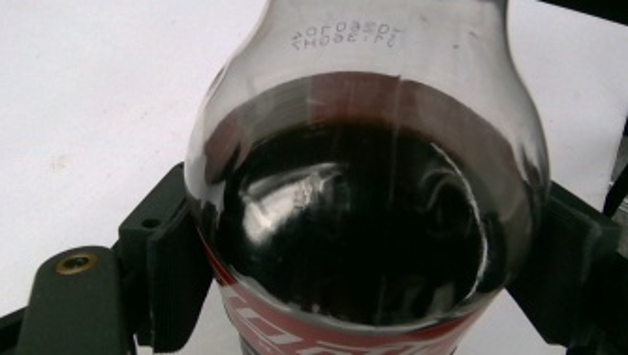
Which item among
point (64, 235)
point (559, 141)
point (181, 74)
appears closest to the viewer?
point (64, 235)

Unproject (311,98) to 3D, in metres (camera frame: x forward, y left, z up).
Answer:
(0.069, 0.000, 0.013)

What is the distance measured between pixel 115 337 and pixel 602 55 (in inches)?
15.52

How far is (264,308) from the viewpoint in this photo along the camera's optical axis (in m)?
0.070

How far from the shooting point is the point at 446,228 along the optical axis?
6.6 centimetres

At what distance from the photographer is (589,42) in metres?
0.336

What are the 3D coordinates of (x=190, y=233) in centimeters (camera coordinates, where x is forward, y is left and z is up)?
(8.3, 2.5, -1.2)

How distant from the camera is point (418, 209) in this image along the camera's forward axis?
65mm

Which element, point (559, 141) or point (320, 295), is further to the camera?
point (559, 141)

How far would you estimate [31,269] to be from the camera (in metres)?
0.195

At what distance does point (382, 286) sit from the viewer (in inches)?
2.55

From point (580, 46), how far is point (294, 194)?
0.364m

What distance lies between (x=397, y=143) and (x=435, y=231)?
0.051 feet

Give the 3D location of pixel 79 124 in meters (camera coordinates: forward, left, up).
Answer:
(0.260, 0.149, 0.034)

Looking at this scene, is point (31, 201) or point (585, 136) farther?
point (585, 136)

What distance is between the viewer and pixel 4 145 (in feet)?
0.808

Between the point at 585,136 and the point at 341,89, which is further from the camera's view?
the point at 585,136

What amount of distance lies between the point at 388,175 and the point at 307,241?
17 millimetres

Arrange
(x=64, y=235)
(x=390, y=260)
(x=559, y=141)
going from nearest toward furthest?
1. (x=390, y=260)
2. (x=64, y=235)
3. (x=559, y=141)

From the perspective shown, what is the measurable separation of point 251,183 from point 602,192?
0.792 feet

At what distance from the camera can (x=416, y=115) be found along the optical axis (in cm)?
6.6

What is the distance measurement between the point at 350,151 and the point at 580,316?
0.176 feet

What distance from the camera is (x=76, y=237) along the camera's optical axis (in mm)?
207
